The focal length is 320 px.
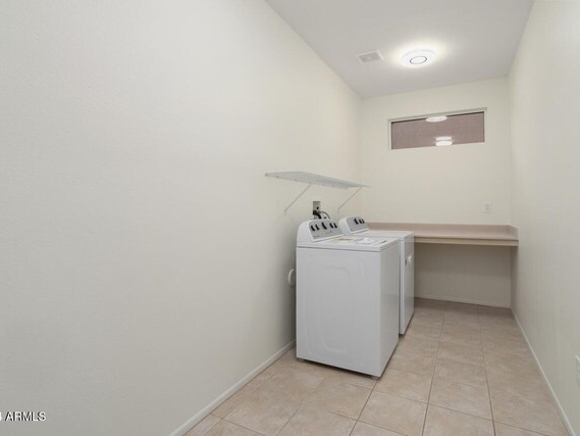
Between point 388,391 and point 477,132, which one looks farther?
point 477,132

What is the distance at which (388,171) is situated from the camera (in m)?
3.85

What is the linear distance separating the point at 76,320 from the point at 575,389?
80.6 inches

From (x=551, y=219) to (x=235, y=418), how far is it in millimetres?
1993

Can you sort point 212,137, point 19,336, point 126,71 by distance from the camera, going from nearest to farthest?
point 19,336 → point 126,71 → point 212,137

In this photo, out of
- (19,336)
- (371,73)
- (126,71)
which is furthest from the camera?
(371,73)

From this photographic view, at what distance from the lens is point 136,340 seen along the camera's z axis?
1.30 m

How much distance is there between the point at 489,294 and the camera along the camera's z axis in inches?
135

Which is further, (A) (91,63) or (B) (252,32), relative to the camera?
(B) (252,32)

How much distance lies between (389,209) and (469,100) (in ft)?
4.82

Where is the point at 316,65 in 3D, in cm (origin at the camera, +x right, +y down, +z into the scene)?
(24, -136, 283)

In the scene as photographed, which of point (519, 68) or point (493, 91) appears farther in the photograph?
point (493, 91)

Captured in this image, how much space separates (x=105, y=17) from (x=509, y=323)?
365 cm

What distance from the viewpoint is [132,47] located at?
1284 millimetres

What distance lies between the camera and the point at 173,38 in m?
1.47

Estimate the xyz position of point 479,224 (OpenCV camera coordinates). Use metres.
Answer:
(2.08, 0.07, 3.41)

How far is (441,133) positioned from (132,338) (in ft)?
12.0

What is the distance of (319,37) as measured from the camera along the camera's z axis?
2.56 meters

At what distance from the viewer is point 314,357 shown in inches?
85.3

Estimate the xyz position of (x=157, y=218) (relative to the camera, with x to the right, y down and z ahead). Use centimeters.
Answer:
(-57, 0, 139)

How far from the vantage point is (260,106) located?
2.08 m

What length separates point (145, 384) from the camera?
1.34 m

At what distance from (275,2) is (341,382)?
8.24ft
